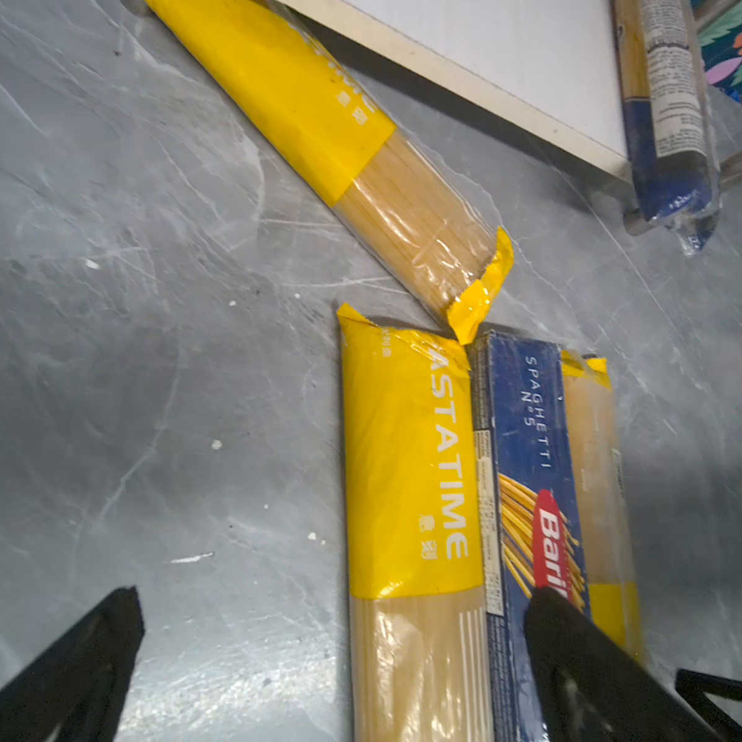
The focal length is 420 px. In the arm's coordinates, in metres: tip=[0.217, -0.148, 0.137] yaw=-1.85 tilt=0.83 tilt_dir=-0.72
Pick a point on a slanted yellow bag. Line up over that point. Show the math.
Slanted yellow bag: pixel (302, 99)
Spot straight below the gripper: (224, 552)
Offset right in the picture ≈ 0.021 m
Offset up in the picture ≈ 0.232 m
Picture right, in the arm's axes = (cos(yaw), sin(yaw)) = (cos(-1.85), sin(-1.85)) = (-0.276, -0.961)
Picture up, in the arm's axes = (-sin(yaw), cos(yaw)) = (0.961, -0.276)
Move = offset right · picture right + offset up · picture up = 0.021 · (-0.276, -0.961) + 0.232 · (0.961, -0.276) = (0.217, -0.084) m
Target = tip + move = (0.217, -0.148) + (0.217, -0.084) = (0.434, -0.232) m
Length of the move = √(0.217² + (-0.084)²) = 0.233 m
Already lined up (within 0.02 m)? 0.233 ≥ 0.02, so no
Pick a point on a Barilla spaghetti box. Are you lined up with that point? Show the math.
Barilla spaghetti box: pixel (537, 552)
Spot straight below the gripper: (224, 552)
Offset right in the picture ≈ 0.171 m
Offset up in the picture ≈ -0.006 m
Picture right, in the arm's axes = (cos(yaw), sin(yaw)) = (cos(-1.85), sin(-1.85)) = (-0.276, -0.961)
Picture up, in the arm's axes = (-sin(yaw), cos(yaw)) = (0.961, -0.276)
Move = offset right · picture right + offset up · picture up = 0.171 · (-0.276, -0.961) + (-0.006) · (0.961, -0.276) = (-0.053, -0.163) m
Target = tip + move = (0.217, -0.148) + (-0.053, -0.163) = (0.164, -0.311) m
Length of the move = √((-0.053)² + (-0.163)²) = 0.171 m
Lined up (within 0.02 m)? 0.171 ≥ 0.02, so no
